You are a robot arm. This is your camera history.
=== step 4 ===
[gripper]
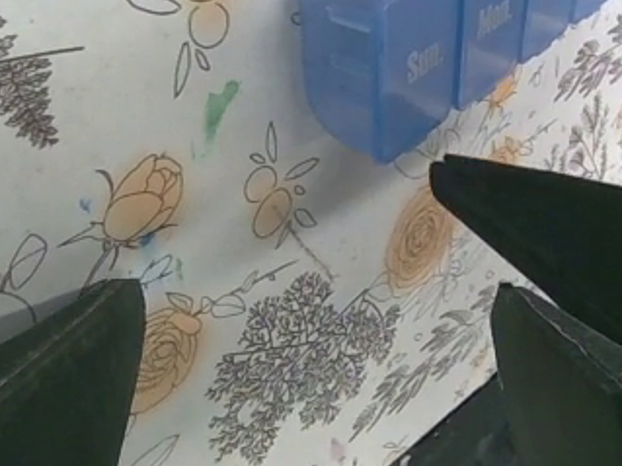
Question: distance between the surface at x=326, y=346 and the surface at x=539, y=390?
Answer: 4.3 inches

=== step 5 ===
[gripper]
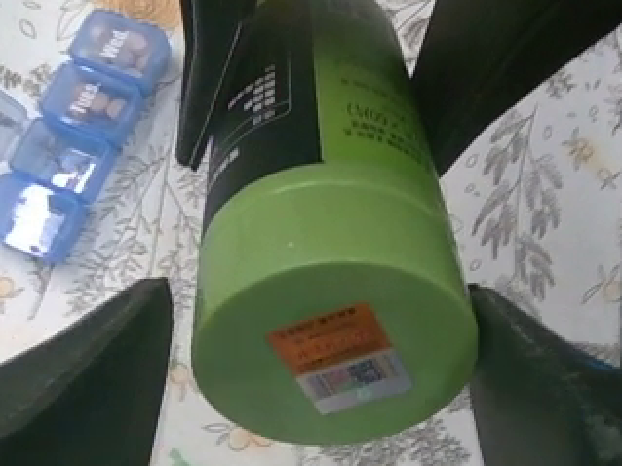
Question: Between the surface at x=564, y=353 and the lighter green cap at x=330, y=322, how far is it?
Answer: 1.4 inches

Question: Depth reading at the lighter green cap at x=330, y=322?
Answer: 4.9 inches

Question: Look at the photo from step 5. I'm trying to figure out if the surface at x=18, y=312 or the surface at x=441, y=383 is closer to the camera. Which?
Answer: the surface at x=441, y=383

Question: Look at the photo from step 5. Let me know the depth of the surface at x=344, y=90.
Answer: 6.0 inches

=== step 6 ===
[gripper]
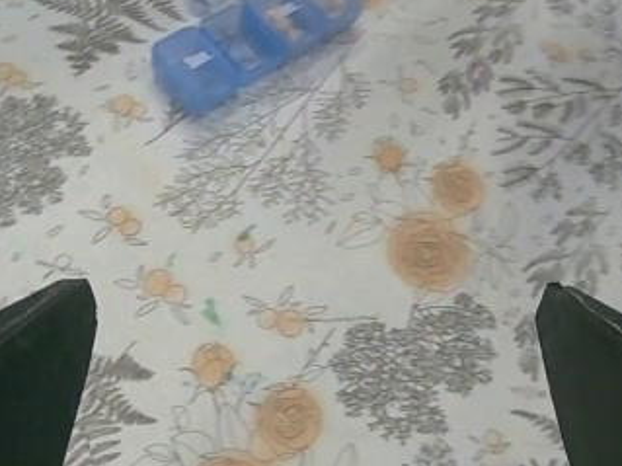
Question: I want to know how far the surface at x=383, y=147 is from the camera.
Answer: 15.4 inches

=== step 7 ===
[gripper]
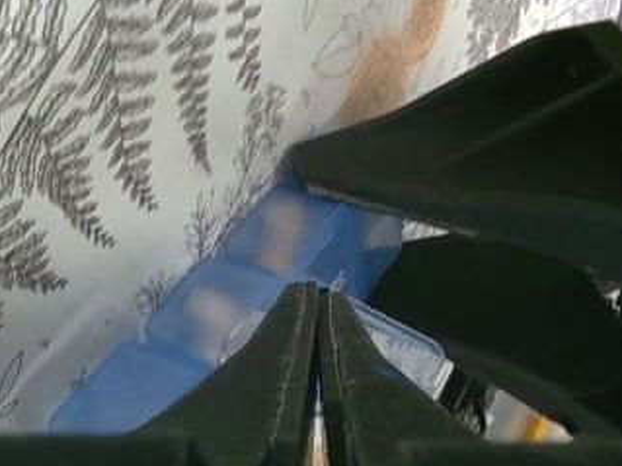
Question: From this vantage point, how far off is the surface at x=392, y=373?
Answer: 3.8 inches

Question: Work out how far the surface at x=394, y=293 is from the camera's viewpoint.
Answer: 8.5 inches

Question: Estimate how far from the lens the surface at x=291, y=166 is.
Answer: 7.9 inches

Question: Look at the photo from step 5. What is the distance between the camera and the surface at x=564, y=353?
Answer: 4.1 inches

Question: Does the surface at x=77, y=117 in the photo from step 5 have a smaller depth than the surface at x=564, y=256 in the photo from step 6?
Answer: yes

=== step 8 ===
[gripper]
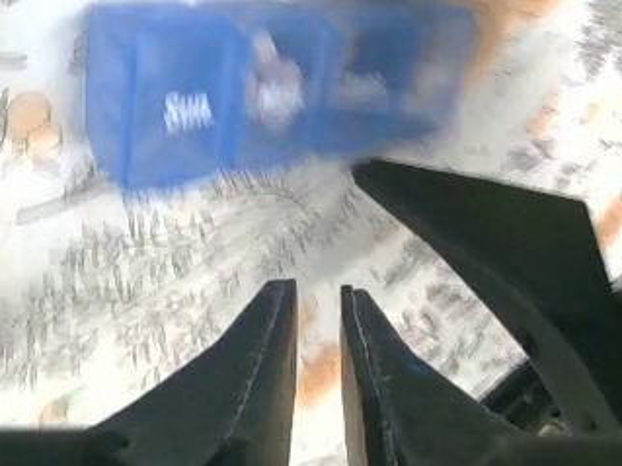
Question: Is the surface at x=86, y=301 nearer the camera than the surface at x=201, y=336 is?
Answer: yes

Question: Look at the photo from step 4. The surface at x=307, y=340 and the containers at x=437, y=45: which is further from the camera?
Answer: the surface at x=307, y=340

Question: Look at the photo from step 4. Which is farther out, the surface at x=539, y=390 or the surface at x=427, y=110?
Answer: the surface at x=427, y=110

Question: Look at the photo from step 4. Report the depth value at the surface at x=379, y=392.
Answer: 10.4 inches

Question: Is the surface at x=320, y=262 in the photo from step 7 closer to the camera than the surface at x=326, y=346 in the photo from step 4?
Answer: yes

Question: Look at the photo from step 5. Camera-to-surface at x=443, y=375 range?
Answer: 5.2 inches

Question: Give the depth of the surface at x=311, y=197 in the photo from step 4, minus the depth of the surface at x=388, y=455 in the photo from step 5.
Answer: -4.7 inches

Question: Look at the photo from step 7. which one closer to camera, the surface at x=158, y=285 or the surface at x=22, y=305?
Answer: the surface at x=22, y=305

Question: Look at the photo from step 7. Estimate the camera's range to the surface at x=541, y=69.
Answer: 7.4 inches

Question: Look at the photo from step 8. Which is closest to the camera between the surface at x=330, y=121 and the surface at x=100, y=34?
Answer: the surface at x=100, y=34

